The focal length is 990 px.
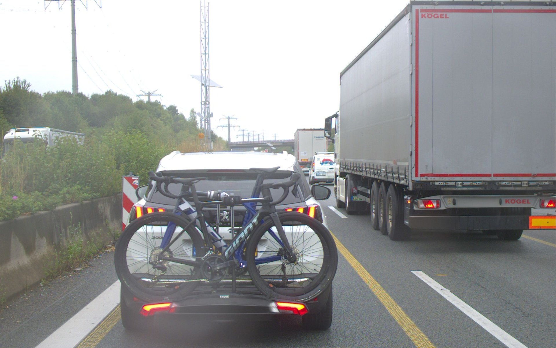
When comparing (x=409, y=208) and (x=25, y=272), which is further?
(x=409, y=208)

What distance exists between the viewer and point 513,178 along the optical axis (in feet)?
49.4

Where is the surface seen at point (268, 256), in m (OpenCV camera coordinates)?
(-0.06, 0.68, 7.89)

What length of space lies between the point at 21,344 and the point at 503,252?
969cm

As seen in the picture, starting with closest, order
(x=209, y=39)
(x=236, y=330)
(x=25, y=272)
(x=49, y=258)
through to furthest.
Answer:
(x=236, y=330), (x=25, y=272), (x=49, y=258), (x=209, y=39)

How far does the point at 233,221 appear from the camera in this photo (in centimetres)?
781

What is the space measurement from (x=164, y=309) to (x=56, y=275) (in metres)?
5.02

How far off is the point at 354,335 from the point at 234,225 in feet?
5.73

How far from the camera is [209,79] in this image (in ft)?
209

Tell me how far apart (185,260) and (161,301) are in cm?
61

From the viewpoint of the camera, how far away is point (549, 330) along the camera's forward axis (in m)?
8.95

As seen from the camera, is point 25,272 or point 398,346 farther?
point 25,272

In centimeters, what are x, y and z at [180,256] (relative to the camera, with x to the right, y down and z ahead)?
(-76, 68, 785)

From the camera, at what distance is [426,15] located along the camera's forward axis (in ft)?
48.5

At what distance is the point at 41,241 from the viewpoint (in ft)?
39.7

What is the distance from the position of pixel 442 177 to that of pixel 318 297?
7.98 metres

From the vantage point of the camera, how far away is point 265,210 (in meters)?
7.24

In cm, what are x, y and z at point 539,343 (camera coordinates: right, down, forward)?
(220, 143, 827)

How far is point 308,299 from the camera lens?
727 centimetres

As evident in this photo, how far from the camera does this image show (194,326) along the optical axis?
714 centimetres

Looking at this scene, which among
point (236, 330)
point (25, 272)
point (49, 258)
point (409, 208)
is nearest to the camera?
point (236, 330)

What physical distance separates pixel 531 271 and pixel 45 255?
21.1 ft

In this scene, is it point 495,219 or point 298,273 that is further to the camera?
point 495,219
